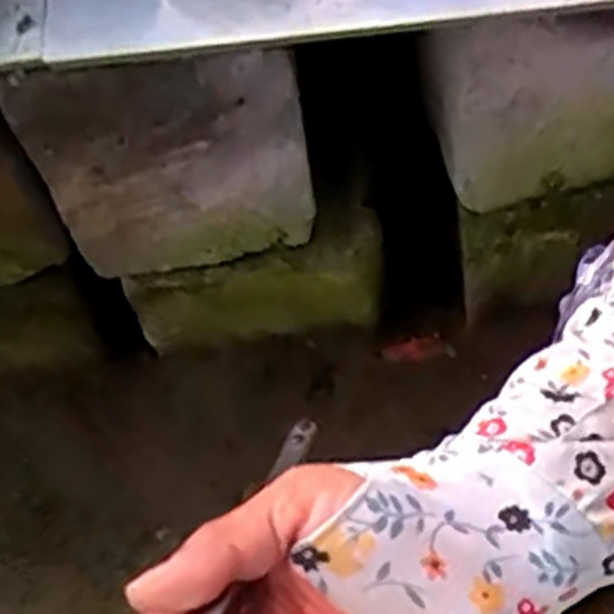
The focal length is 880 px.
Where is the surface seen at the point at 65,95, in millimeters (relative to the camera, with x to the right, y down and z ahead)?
(-158, -140, 603)

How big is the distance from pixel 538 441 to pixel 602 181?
0.54 metres

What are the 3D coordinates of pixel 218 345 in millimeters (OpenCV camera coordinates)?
(-86, 38, 874)

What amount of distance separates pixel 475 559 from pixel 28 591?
651 mm

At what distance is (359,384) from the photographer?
886 mm

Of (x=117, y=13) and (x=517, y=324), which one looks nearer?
(x=117, y=13)

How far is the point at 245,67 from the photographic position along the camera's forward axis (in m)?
0.59

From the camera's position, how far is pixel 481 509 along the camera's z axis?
287 mm

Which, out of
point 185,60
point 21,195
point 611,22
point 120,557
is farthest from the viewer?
point 120,557

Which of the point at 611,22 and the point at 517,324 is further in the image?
the point at 517,324

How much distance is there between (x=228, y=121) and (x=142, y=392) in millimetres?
340

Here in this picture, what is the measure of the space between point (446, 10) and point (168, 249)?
1.023 feet

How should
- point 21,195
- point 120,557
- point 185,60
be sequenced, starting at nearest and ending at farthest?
point 185,60 < point 21,195 < point 120,557

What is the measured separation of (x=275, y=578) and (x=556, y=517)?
0.310ft

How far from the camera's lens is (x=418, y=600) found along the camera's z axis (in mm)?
279

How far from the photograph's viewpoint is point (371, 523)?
0.922 feet

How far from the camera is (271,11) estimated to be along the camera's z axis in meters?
0.59

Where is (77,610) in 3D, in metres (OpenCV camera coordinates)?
(-0.205, 0.272, 0.804)

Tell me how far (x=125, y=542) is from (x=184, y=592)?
0.58 metres

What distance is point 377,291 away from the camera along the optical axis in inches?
33.39

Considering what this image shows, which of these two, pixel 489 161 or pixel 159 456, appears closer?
pixel 489 161

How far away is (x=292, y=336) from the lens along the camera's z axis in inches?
34.07

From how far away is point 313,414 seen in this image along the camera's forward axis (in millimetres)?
892
